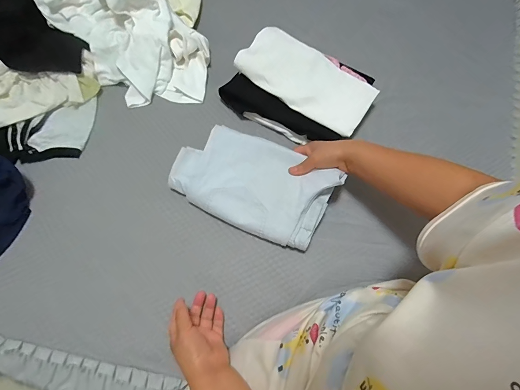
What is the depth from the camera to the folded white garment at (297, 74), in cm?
63.0
